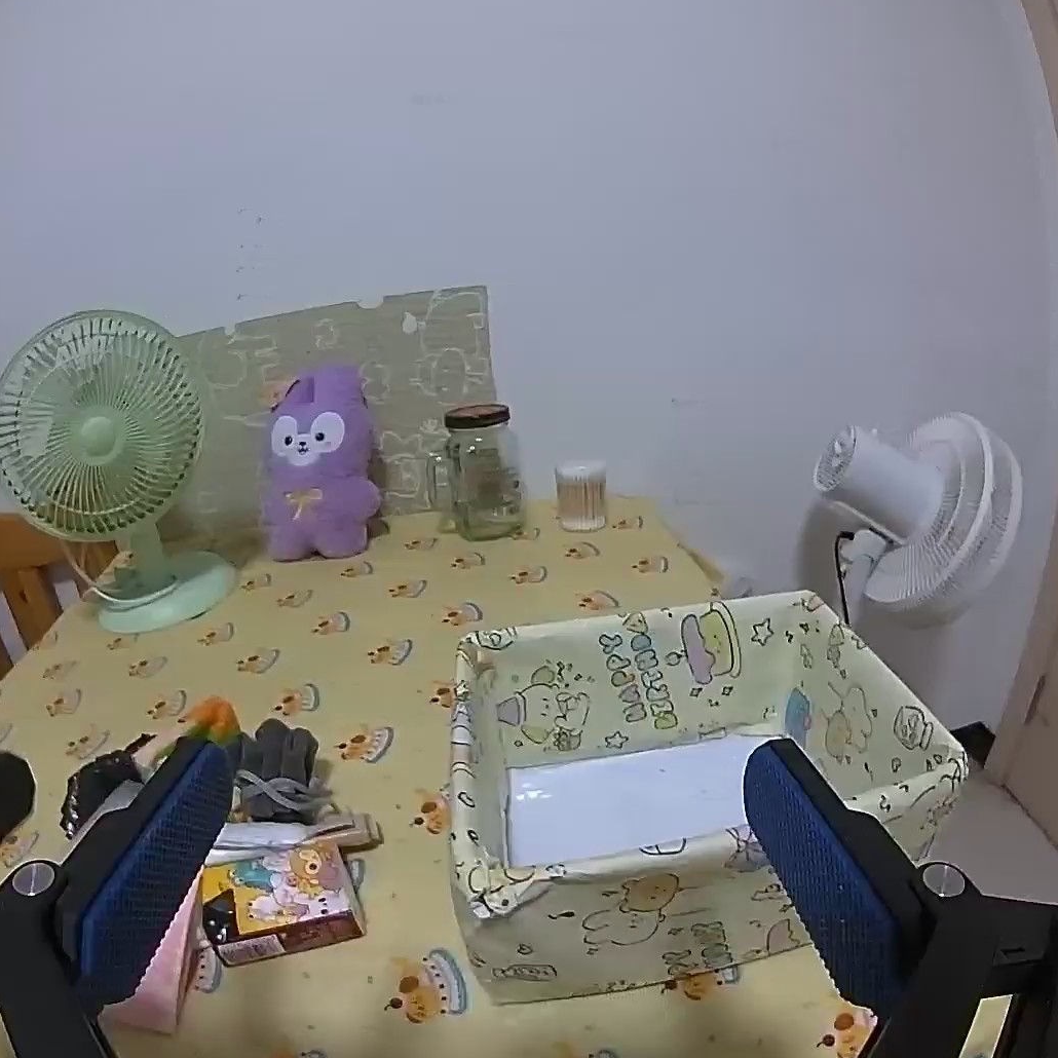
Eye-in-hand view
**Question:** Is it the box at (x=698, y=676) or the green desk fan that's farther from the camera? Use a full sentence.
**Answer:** Between the box at (x=698, y=676) and the green desk fan, the greater distance from the camera belongs to the green desk fan.

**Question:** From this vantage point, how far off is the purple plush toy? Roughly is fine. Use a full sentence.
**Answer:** From the lens, the purple plush toy is about 68cm away.

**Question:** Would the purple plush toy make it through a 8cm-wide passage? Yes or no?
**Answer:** No.

